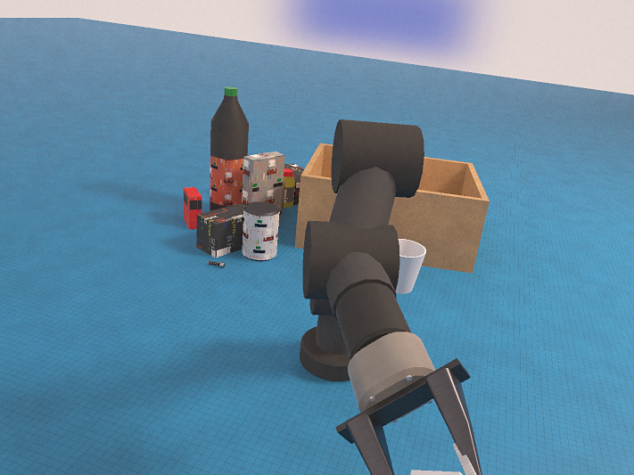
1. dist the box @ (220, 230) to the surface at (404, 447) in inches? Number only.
23.7
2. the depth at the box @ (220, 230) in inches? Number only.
44.5
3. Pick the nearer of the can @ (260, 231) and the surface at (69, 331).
surface at (69, 331)
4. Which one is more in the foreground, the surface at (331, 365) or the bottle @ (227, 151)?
surface at (331, 365)
